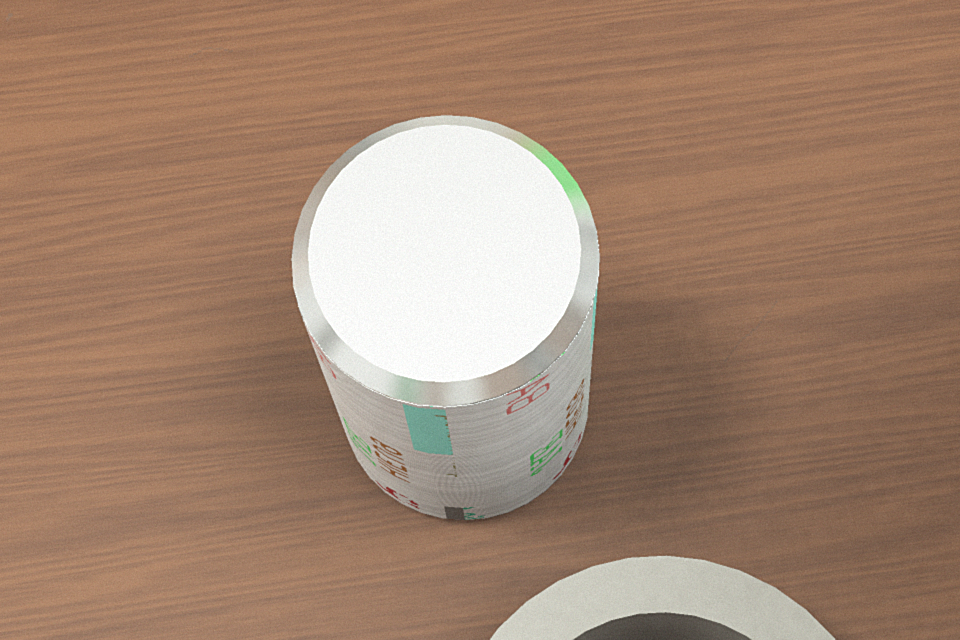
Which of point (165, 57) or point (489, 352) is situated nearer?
point (489, 352)

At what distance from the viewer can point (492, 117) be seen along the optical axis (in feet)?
1.855

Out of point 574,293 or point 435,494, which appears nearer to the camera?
point 574,293

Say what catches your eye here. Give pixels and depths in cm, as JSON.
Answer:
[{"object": "can", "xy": [452, 311], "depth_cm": 42.0}]

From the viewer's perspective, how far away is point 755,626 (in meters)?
0.471

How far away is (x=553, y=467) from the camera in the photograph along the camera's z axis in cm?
51.1

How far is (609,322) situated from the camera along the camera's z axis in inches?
21.48

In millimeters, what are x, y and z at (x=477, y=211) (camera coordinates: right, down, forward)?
(-1, -23, 426)

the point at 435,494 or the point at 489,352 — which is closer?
the point at 489,352

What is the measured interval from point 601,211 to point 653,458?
2.83 inches

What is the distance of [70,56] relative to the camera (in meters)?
0.575

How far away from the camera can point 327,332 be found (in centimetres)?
42.0

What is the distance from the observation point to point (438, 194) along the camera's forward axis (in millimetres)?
428

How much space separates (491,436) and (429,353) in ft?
0.125

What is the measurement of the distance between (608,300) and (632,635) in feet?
0.313

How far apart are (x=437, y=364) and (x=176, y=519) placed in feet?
0.472

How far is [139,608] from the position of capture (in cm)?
52.5

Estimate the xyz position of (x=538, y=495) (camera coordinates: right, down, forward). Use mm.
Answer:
(15, 46, 526)
